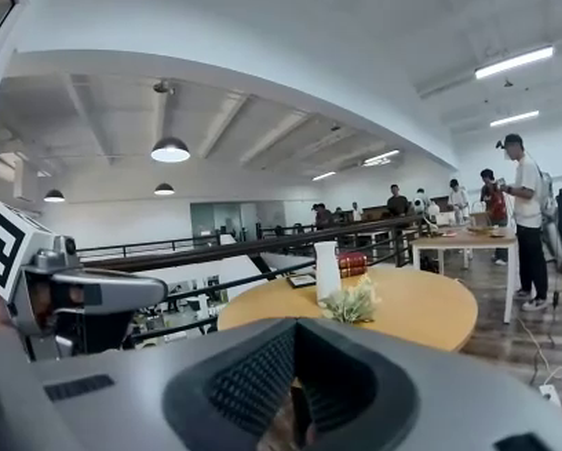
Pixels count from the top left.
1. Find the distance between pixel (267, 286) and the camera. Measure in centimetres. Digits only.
103.3
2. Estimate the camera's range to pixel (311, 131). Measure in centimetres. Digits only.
468.5
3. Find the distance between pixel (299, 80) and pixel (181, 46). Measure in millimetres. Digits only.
903
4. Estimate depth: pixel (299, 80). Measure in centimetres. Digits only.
143.9
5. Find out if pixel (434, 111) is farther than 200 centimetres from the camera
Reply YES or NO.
YES
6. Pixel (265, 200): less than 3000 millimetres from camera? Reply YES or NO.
NO
